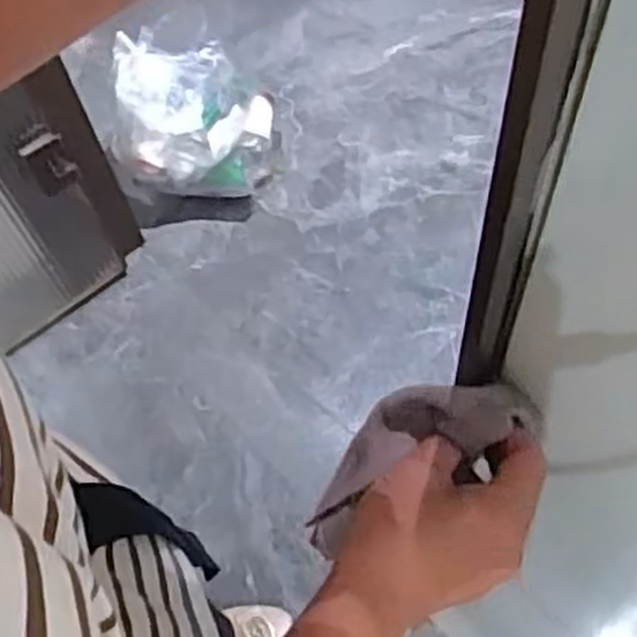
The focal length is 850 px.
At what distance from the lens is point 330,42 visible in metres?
1.648

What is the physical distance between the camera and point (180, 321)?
1383 mm

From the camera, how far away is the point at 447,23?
1628mm

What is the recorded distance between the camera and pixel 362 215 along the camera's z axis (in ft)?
4.805

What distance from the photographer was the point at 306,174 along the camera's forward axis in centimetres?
151.0

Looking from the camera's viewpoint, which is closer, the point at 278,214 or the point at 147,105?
the point at 147,105

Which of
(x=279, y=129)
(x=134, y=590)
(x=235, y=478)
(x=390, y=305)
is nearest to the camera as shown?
(x=134, y=590)

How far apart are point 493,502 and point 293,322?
0.997 metres

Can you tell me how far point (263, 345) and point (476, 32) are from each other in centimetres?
74.7

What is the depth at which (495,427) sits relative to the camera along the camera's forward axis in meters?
0.413

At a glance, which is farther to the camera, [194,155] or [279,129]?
[279,129]

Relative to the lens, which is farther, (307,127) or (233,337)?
(307,127)

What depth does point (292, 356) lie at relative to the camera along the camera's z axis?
1.342 meters

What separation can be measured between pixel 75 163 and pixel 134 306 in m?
0.289

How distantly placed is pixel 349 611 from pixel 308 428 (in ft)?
3.022

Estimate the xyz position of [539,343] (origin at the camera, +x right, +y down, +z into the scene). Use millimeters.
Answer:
(99, 11, 378)

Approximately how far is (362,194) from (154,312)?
41.1 cm

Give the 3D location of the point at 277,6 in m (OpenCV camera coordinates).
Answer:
(-0.080, -0.612, 1.678)

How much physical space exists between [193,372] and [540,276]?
104.3 centimetres

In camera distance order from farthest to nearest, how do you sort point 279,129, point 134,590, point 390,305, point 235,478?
1. point 279,129
2. point 390,305
3. point 235,478
4. point 134,590

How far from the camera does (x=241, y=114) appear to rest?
139.3 cm

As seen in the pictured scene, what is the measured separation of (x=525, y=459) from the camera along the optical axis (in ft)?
1.322

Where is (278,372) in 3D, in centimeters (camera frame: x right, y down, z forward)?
(-6.2, 8.4, 132.5)
